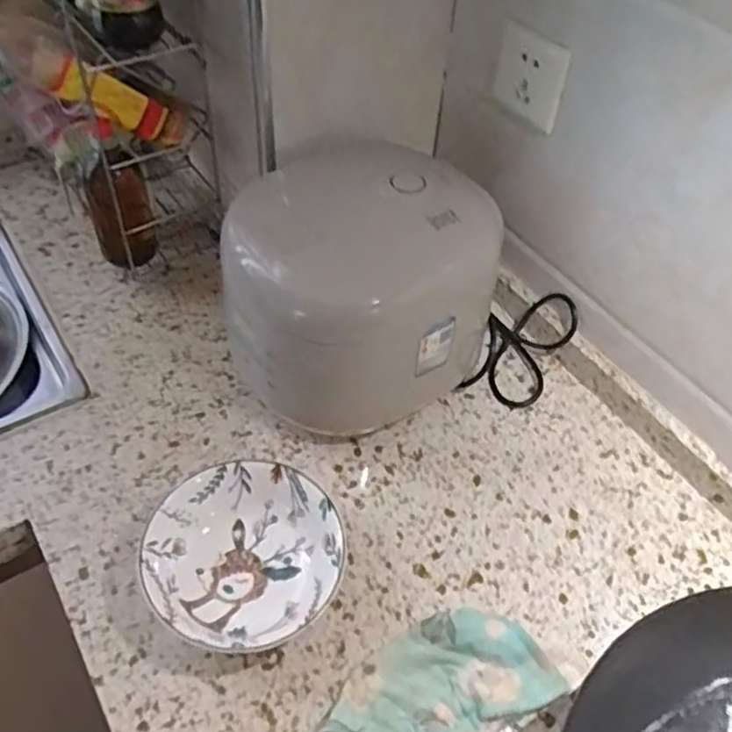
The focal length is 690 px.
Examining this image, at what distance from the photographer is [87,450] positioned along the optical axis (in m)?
0.70

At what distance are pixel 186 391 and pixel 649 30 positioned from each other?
566 mm

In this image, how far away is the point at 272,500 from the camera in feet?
2.15

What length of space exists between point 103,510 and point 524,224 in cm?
54.6

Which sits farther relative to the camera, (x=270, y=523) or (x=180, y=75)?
(x=180, y=75)

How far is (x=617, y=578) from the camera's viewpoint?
652 millimetres

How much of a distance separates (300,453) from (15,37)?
19.74 inches

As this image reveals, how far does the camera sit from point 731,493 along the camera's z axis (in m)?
0.68

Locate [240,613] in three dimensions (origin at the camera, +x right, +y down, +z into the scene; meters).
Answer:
(-0.108, 0.214, 0.599)

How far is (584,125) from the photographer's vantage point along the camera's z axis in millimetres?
676

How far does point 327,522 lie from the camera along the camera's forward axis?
62.6 cm

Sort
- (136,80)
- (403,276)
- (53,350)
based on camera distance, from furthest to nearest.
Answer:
(53,350) → (136,80) → (403,276)

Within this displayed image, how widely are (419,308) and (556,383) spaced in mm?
252

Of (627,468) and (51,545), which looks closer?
(51,545)

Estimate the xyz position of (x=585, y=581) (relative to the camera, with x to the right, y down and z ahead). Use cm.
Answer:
(20.5, 20.1, 64.7)

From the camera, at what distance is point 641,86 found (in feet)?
2.02

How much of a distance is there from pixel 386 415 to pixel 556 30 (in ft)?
1.33

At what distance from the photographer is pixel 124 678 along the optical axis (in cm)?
56.9

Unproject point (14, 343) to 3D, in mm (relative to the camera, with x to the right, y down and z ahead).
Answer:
(-410, -26, 809)

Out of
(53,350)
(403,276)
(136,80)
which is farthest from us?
(53,350)

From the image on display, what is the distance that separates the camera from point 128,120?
0.73 m

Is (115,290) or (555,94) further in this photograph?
(115,290)

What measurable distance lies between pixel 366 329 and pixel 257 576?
0.24 meters
